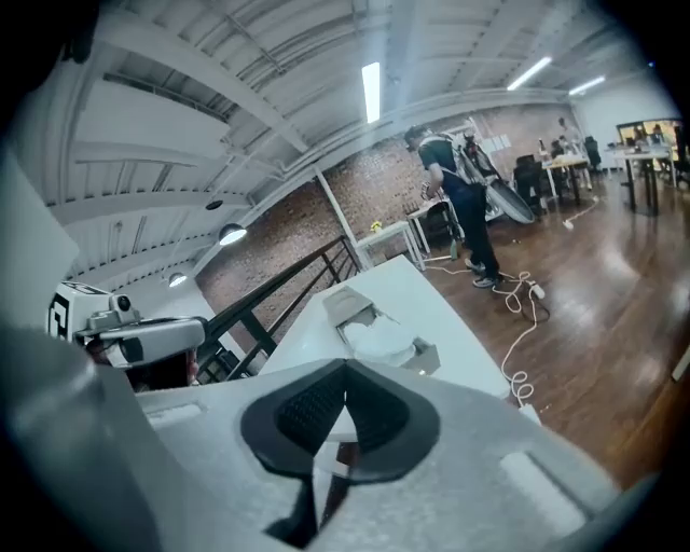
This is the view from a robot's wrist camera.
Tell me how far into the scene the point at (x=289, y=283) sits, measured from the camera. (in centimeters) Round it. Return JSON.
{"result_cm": 386}
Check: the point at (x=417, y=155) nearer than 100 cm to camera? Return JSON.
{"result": false}
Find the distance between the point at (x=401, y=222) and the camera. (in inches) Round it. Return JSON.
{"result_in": 90}
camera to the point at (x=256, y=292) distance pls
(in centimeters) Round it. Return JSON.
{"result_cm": 79}
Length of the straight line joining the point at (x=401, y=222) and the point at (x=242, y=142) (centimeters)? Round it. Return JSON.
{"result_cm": 263}
